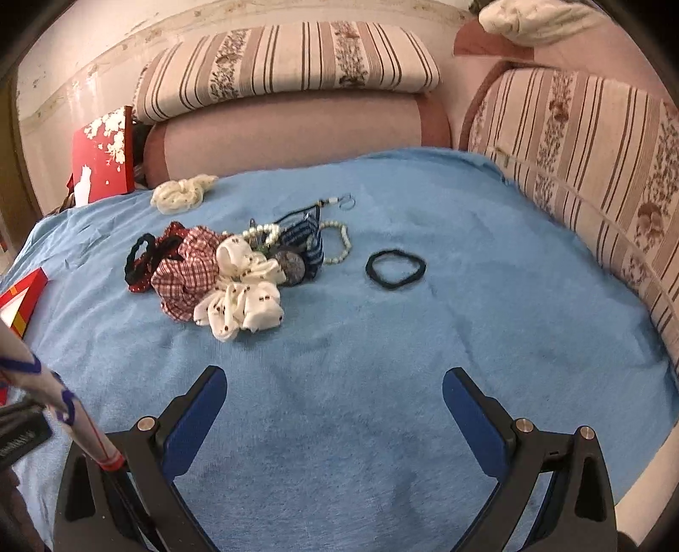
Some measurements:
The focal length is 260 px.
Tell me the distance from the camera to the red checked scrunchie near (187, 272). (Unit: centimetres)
16.8 centimetres
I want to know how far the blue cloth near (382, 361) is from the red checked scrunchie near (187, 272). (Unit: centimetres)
15.3 centimetres
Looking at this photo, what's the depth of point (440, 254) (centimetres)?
25.5 centimetres
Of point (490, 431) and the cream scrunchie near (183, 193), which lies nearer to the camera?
point (490, 431)
